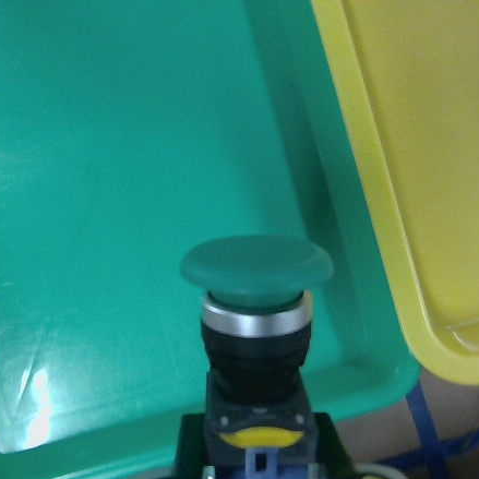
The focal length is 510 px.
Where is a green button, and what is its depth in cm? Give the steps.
Position in the image: (256, 272)
Endpoints: (181, 273), (331, 273)
Size in pixels = 331 − 181 = 150 px
True size ≈ 4.0 cm
Distance = focal length × true size ÷ size in pixels = 510 × 4.0 ÷ 150 = 13.6 cm
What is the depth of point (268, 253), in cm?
14.1
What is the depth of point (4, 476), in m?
0.25
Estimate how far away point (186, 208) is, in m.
0.27
